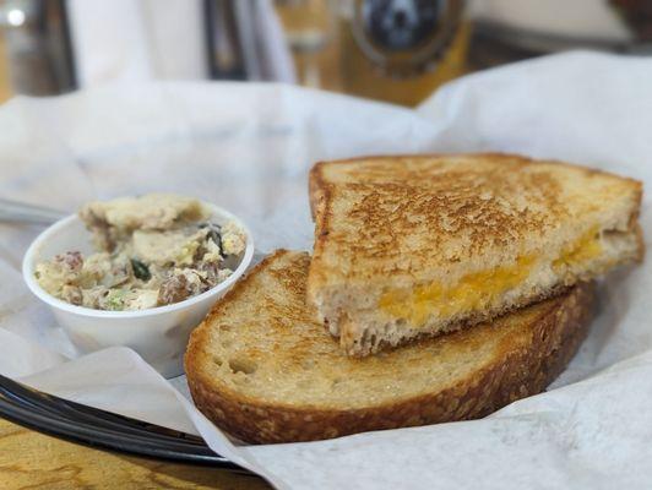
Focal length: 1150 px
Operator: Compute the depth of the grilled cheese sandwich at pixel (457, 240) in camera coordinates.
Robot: 37.1 cm
